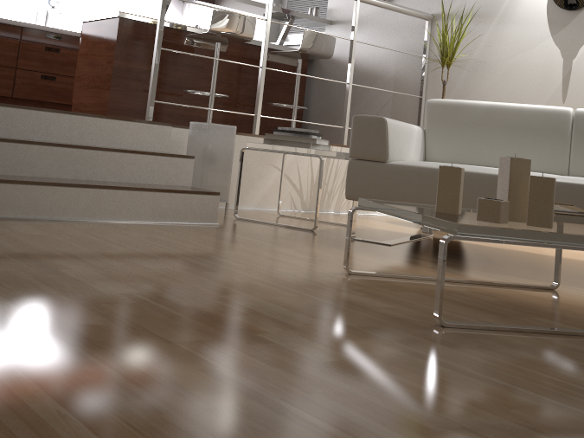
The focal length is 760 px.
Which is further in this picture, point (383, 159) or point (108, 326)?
point (383, 159)

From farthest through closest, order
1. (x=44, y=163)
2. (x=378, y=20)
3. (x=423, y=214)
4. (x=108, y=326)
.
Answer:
1. (x=378, y=20)
2. (x=44, y=163)
3. (x=423, y=214)
4. (x=108, y=326)

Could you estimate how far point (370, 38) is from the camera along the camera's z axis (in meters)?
6.02

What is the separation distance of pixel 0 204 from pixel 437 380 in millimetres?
2031

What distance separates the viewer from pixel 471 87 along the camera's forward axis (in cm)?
529

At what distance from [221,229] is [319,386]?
2123 mm

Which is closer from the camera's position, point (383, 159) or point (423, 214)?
point (423, 214)

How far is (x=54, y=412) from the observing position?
109cm

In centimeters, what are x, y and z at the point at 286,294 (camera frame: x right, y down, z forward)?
(-2, 20, 212)

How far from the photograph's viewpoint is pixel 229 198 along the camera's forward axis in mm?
4561

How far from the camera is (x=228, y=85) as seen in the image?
19.6ft

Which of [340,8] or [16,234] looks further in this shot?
[340,8]

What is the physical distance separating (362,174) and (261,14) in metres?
3.11

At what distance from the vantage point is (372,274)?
103 inches

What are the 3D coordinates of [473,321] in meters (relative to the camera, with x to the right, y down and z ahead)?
(0.46, 0.25, 2.07)

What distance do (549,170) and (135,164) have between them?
198cm

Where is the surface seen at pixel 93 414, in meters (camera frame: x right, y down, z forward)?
(-0.27, 0.26, 1.10)

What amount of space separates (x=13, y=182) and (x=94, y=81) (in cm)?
273

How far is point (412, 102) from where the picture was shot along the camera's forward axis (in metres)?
5.70

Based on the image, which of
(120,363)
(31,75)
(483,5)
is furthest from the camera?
(31,75)

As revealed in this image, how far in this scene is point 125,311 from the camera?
67.4 inches

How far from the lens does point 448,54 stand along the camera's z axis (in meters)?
4.77

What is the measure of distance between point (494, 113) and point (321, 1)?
323 centimetres
